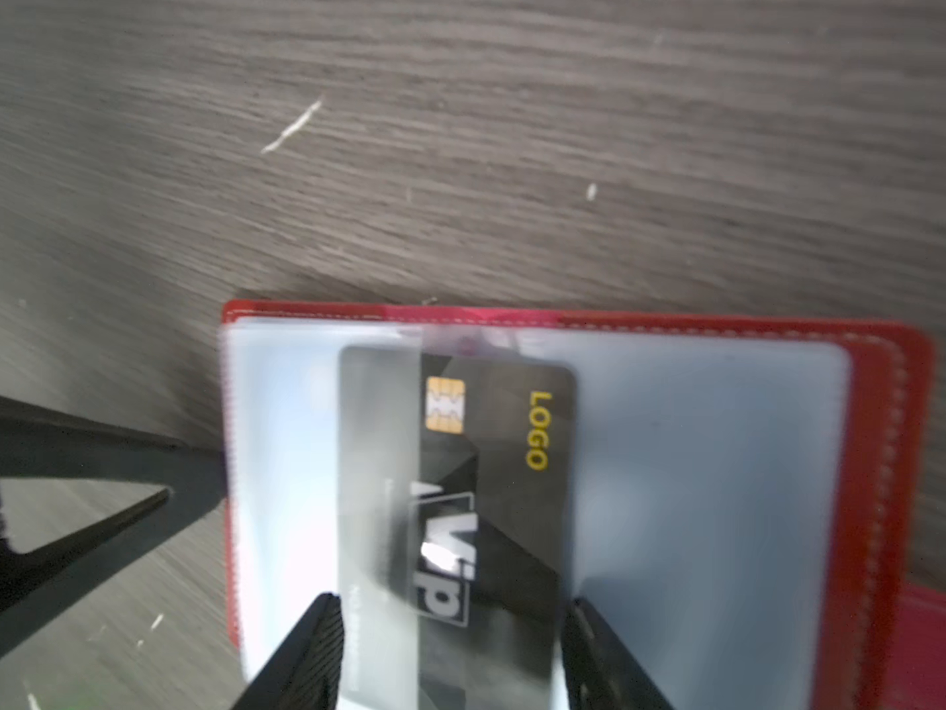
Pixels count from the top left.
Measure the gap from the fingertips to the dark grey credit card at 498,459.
Roughly 3.3 cm
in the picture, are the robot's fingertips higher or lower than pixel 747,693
Higher
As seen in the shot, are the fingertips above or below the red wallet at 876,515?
Below
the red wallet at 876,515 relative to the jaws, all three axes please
6.8 cm right, 3.4 cm up, 0.7 cm back
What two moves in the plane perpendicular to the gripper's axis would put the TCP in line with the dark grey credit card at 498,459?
0.7 cm right, 3.0 cm up
